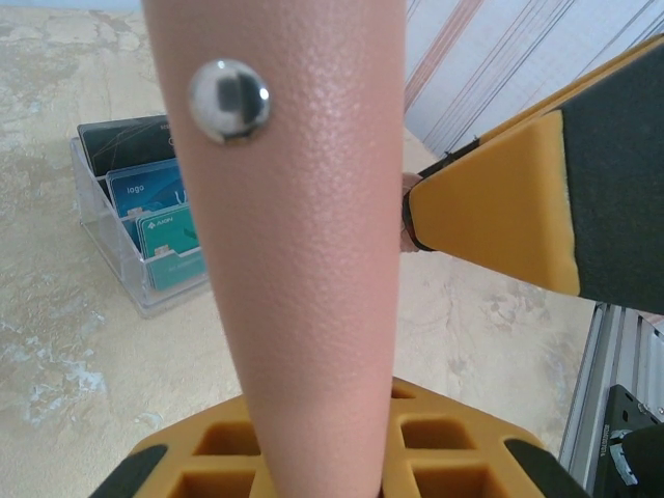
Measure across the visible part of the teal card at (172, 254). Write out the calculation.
Actual span ≈ 5.6 cm
Opposite edges: (160, 211), (180, 283)
Span in pixels = √((180 - 160)² + (283 - 211)²) = 75 px
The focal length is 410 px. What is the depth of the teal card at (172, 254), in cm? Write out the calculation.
Depth = focal length × actual span / span in pixels = 410 × 5.6 / 75 = 30.6 cm
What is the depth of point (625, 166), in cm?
7.0
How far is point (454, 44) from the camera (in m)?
0.645
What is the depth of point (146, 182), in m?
0.287
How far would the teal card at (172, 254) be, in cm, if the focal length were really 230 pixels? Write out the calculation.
Depth = focal length × actual span / span in pixels = 230 × 5.6 / 75 = 17.2 cm
